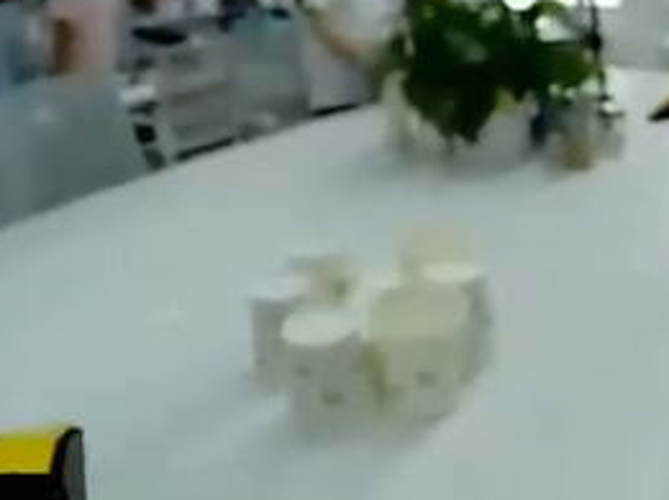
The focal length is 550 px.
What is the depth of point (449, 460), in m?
0.347
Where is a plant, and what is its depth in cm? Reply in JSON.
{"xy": [465, 57], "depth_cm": 81.4}
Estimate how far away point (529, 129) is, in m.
0.959
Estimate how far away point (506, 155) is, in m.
0.948
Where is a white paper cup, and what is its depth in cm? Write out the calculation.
Pixel: (326, 373)
Opposite edges: (288, 375), (366, 358)
Span in the image = √((366 - 288)² + (375 - 358)²) = 80 px
Physical span ≈ 5.7 cm
Distance = focal length · physical span / span in the image = 550 · 5.7 / 80 = 39.2 cm
